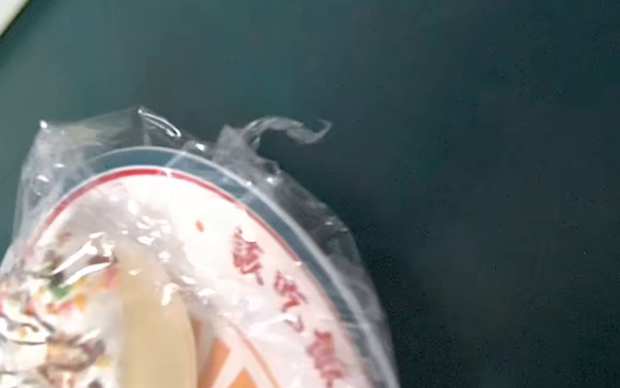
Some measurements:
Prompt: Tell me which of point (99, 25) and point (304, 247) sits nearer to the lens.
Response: point (304, 247)

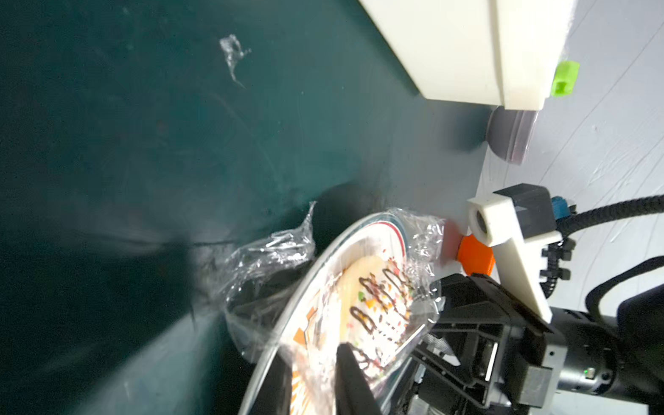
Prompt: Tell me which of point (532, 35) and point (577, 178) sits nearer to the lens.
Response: point (532, 35)

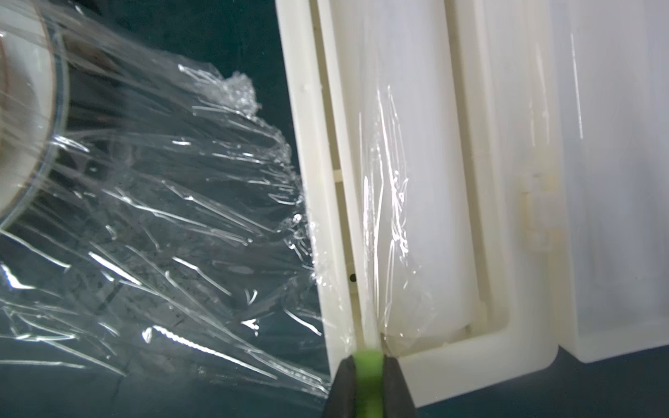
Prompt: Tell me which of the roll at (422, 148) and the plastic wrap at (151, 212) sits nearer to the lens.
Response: the roll

